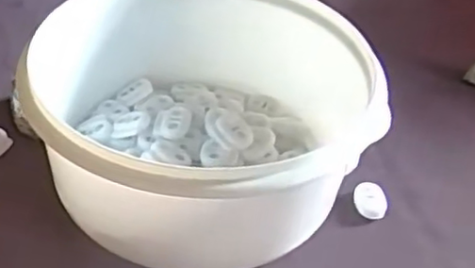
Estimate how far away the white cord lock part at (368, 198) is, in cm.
32.8
